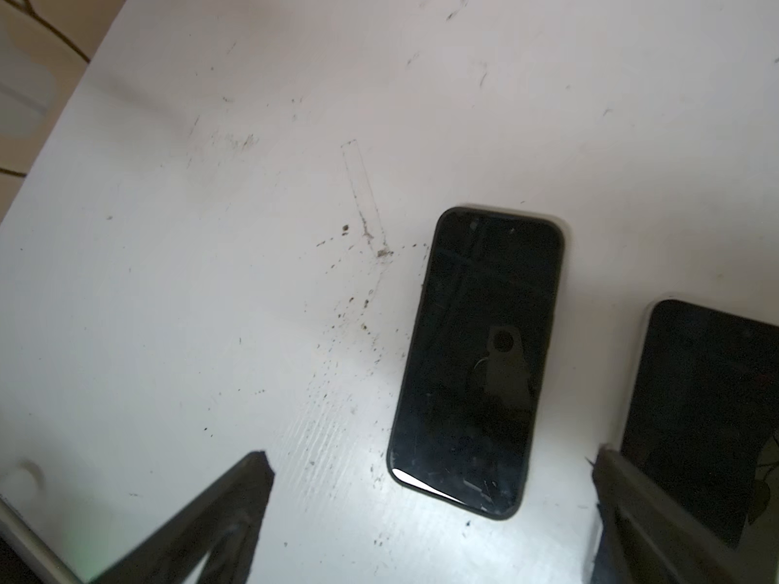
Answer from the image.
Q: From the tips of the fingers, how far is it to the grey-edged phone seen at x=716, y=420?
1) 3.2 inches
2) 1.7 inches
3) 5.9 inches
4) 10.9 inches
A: 3)
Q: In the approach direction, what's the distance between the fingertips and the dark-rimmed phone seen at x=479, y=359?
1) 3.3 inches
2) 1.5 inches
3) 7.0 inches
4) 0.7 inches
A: 1)
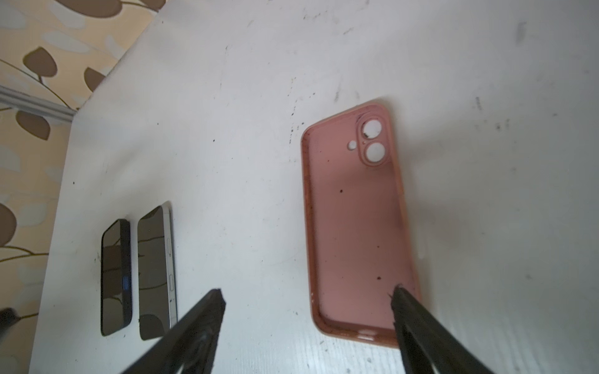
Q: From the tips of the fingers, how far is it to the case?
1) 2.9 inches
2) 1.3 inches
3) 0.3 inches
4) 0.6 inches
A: 1)
